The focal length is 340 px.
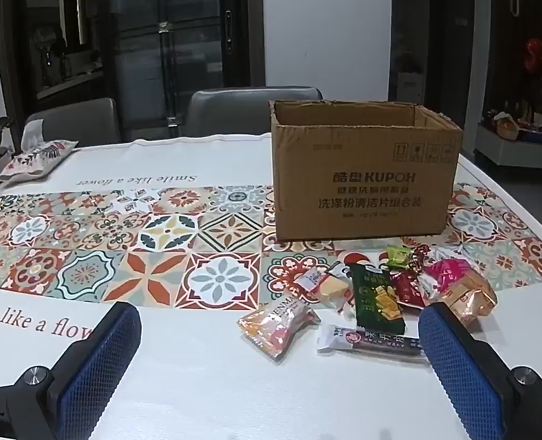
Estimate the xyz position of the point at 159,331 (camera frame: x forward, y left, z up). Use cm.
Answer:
(31.2, 11.2, -11.2)

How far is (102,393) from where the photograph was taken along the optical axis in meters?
0.07

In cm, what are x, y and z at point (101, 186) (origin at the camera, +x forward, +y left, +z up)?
(61.5, 34.1, 6.5)

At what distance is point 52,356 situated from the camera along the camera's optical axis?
27.2 cm

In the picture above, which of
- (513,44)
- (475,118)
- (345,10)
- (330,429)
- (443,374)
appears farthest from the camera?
(475,118)

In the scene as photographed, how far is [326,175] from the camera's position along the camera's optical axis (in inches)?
15.07

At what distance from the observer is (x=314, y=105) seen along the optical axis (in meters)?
0.48

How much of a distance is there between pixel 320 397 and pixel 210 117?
77.6cm

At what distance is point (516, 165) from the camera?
2.02 meters

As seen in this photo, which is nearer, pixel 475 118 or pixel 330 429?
pixel 330 429

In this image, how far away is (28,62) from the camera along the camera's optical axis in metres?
1.55

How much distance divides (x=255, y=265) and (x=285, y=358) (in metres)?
0.14

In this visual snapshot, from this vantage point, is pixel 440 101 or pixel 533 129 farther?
pixel 440 101

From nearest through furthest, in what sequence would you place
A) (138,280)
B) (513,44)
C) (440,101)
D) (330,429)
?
(330,429) < (138,280) < (513,44) < (440,101)

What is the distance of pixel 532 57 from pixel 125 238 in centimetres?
290.1

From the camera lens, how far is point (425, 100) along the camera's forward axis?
3359 mm

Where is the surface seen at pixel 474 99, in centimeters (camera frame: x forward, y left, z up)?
(234.5, -171.6, 101.3)

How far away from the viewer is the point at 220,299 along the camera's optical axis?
0.35 metres

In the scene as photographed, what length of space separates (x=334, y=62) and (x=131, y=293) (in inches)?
55.94

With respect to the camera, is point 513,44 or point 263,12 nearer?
point 263,12

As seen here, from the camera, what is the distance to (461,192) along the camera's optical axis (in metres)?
0.54

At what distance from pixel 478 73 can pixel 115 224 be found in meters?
2.88

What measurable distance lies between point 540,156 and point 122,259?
2798 millimetres
